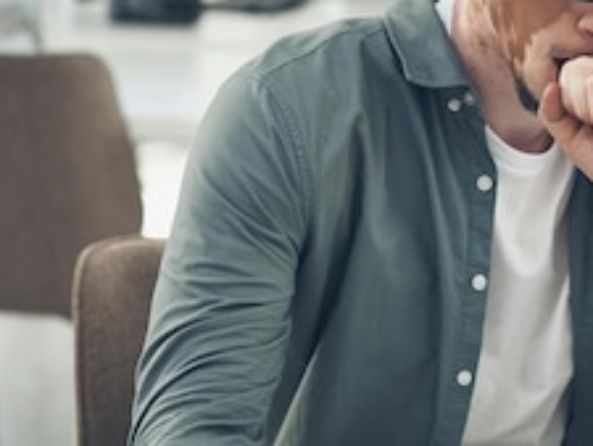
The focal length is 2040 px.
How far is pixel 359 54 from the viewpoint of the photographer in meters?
1.69

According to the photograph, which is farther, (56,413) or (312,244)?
(56,413)

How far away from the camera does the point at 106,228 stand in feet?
9.86

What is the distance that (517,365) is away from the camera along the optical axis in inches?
68.5

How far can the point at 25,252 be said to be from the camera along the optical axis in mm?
3023

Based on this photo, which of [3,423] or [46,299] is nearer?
[46,299]

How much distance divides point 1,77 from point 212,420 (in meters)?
1.52

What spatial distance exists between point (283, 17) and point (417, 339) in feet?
8.11

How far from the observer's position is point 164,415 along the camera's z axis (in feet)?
4.90

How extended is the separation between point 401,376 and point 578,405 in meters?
0.17

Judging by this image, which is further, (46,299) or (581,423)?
(46,299)

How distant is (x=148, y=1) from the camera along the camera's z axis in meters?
4.07

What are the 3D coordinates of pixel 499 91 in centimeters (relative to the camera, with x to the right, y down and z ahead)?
(17, -11, 171)

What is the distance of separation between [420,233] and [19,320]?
11.0 feet

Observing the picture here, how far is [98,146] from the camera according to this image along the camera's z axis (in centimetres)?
296

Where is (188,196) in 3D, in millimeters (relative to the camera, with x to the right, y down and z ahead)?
(-83, -20, 1599)

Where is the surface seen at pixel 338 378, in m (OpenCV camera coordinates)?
(0.04, 0.13, 1.70)

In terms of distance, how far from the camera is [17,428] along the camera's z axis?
403 cm

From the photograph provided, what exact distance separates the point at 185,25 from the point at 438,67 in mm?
2419

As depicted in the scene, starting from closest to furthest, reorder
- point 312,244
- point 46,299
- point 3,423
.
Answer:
point 312,244 → point 46,299 → point 3,423

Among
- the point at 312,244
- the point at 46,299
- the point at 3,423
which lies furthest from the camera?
the point at 3,423

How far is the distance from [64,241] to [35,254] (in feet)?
0.17

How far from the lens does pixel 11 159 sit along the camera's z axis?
2968mm
